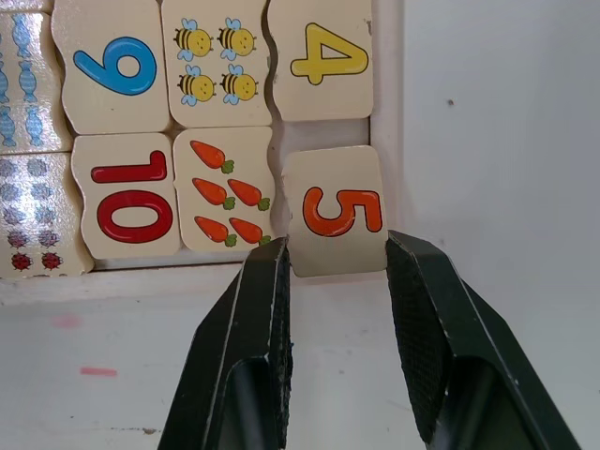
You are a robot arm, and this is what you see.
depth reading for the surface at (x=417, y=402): 7.6 centimetres
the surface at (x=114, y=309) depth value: 11.6 centimetres
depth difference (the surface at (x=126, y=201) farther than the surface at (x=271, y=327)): 3.8 centimetres
